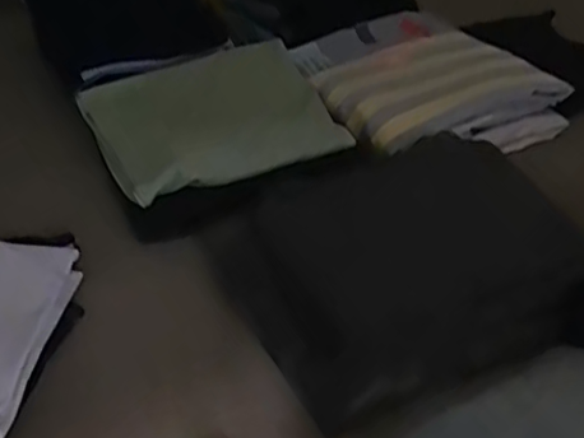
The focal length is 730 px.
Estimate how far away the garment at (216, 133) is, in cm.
82.0
